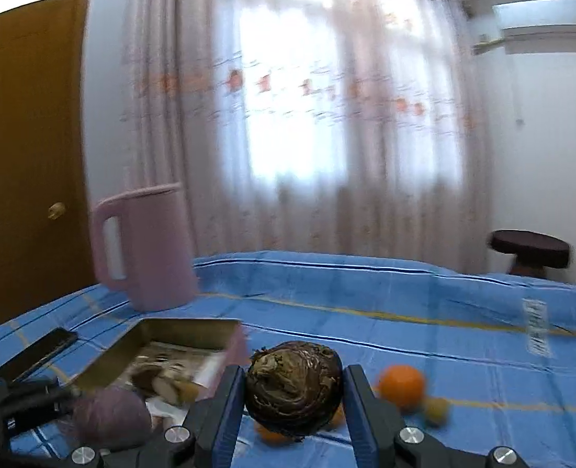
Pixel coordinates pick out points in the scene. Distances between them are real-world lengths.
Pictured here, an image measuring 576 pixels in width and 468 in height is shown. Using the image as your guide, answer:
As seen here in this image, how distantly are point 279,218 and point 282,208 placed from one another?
0.147 feet

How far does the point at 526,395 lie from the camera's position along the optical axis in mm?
224

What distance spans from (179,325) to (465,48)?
8.757 feet

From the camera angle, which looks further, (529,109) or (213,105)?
(529,109)

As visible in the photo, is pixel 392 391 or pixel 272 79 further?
pixel 272 79

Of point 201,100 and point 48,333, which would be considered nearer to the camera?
point 48,333

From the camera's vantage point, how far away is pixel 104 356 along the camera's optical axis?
0.30 metres

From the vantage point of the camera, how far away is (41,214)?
3.033ft

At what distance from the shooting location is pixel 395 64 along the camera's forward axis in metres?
1.59

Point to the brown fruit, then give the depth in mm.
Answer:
[294, 395], 100 mm

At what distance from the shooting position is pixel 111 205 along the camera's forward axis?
483mm

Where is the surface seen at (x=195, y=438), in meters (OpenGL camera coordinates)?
(-0.025, -0.053, -0.070)

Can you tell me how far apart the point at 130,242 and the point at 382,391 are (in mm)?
462

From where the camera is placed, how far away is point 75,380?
0.24 meters

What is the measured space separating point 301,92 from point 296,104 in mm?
67

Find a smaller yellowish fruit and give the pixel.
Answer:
(435, 409)

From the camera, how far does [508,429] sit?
18.9cm

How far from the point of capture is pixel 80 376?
0.816ft

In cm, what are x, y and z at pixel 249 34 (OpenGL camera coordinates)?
(-16.2, 87.7, -119.2)
